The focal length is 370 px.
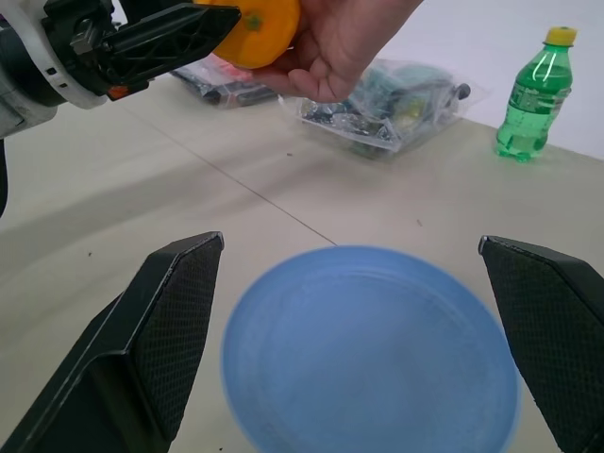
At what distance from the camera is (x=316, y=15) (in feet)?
0.805

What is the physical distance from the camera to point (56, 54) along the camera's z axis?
0.693 ft

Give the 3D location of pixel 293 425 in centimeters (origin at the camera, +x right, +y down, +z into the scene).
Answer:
(-0.2, 12.4, 23.0)

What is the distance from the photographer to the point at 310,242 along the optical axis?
1.248ft

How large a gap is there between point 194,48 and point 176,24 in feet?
0.055

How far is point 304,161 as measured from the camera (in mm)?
518

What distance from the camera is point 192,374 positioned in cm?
7.9

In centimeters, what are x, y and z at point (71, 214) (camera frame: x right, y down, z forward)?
(-25.8, -1.2, 42.2)

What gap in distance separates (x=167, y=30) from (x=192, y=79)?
513 mm

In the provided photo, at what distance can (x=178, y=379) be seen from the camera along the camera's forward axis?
7.2cm

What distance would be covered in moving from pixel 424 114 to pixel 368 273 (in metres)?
0.302

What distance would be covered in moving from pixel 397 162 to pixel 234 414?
1.294 ft

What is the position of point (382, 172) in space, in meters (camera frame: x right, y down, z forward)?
(0.112, -0.070, 0.495)

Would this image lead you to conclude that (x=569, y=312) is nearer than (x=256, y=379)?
Yes

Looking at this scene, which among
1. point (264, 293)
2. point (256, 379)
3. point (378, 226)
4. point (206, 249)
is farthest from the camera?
point (378, 226)

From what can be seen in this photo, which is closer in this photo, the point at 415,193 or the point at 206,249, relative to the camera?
the point at 206,249

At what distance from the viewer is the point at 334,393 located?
0.247 m

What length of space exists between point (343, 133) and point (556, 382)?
449 mm

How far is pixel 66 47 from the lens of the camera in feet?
0.685

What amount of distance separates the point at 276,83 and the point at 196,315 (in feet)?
0.753

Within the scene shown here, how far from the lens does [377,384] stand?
0.252 m

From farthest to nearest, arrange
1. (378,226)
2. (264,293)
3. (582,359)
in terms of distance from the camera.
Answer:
(378,226) > (264,293) > (582,359)
